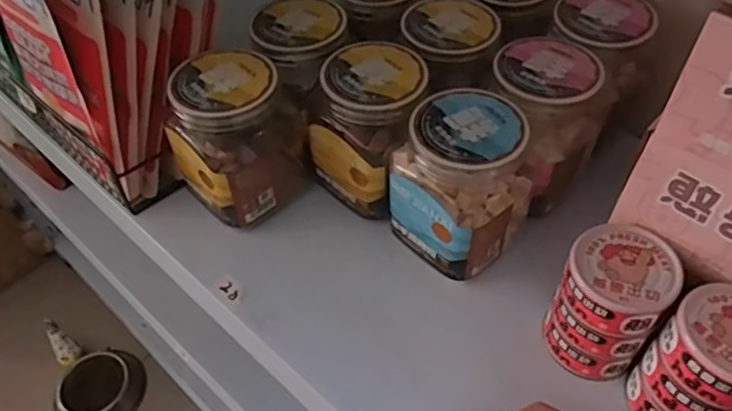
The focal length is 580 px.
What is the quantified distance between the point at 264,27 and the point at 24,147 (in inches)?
27.93

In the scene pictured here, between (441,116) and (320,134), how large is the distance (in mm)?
111

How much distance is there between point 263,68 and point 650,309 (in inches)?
12.29

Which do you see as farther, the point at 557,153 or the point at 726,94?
the point at 557,153

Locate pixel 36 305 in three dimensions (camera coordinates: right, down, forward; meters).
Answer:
(-0.842, 0.254, 1.489)

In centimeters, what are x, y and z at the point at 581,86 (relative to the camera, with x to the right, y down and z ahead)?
(15.7, -8.6, 42.4)

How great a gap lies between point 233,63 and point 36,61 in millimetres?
154

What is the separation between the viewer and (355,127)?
44.7 centimetres

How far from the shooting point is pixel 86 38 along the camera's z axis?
1.396 ft

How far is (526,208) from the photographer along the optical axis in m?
0.456

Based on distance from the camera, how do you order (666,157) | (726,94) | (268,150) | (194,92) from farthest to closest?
(268,150)
(194,92)
(666,157)
(726,94)

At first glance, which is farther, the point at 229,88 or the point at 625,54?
the point at 625,54

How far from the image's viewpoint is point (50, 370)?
1388mm

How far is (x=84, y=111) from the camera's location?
44.8cm

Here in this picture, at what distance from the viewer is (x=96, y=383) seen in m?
1.286

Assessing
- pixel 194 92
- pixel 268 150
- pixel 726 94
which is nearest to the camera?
pixel 726 94

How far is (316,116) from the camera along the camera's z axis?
0.485m

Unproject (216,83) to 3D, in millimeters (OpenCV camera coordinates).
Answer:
(-112, -91, 434)

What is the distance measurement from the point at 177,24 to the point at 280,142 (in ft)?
0.392

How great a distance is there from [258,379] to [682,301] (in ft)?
4.090

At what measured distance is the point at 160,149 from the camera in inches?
19.53

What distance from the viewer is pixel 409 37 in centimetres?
47.9

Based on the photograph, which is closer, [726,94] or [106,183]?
[726,94]
